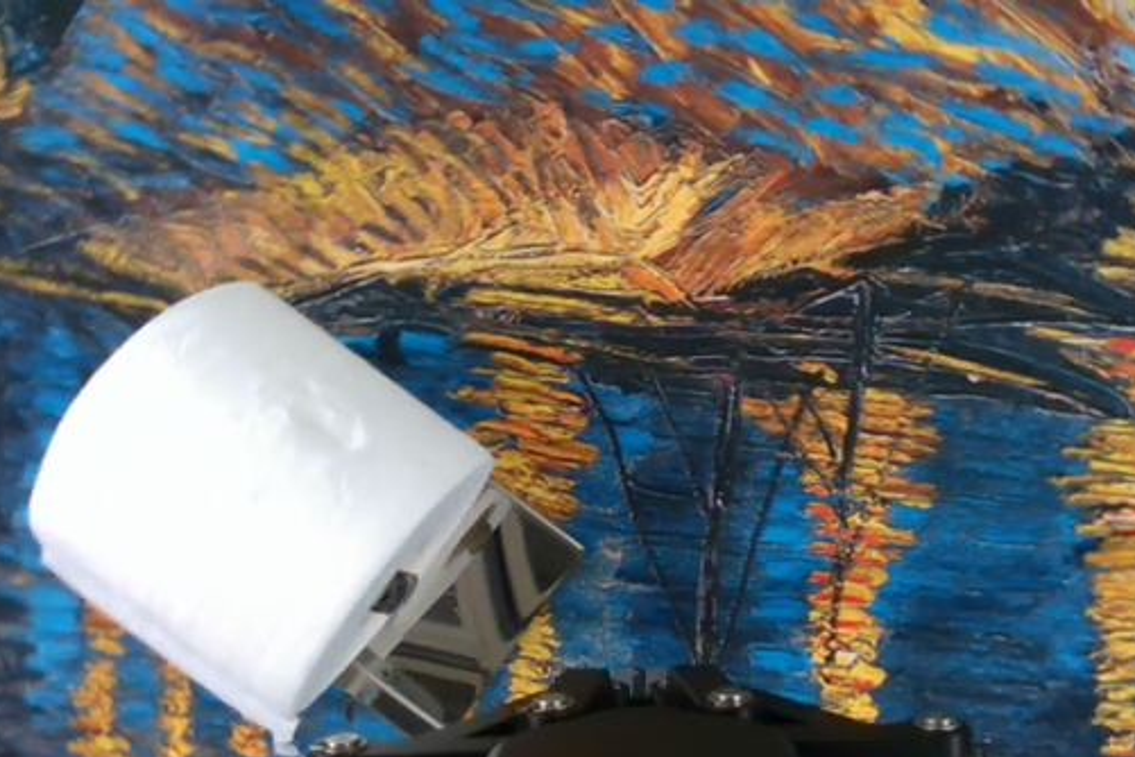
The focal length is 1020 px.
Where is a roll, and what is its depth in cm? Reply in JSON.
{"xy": [254, 477], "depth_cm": 32.0}
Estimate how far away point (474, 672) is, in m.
0.43
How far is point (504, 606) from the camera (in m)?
0.43
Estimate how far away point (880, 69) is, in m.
0.43
